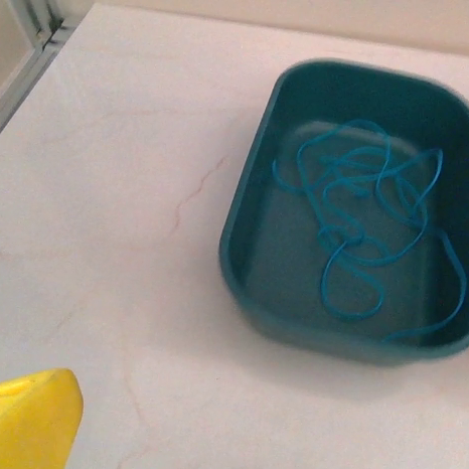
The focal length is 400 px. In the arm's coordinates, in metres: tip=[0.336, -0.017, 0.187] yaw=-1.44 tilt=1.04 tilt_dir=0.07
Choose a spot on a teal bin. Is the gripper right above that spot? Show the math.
Teal bin: at (274, 256)
Where the gripper would land: (250, 457)
Offset right in the picture ≈ 0.015 m
Offset up in the picture ≈ 0.137 m
Picture right, in the arm's axes = (cos(yaw), sin(yaw)) = (cos(-1.44), sin(-1.44)) = (0.130, -0.991)
Picture up, in the arm's axes = (-sin(yaw), cos(yaw)) = (0.991, 0.130)
Move = offset right × picture right + offset up × picture up = 0.015 × (0.130, -0.991) + 0.137 × (0.991, 0.130) = (0.138, 0.003) m
Goal = tip + move = (0.336, -0.017) + (0.138, 0.003) = (0.474, -0.014) m
Distance to move = √(0.138² + 0.003²) = 0.138 m
Lined up (within 0.02 m)? 0.138 ≥ 0.02, so no
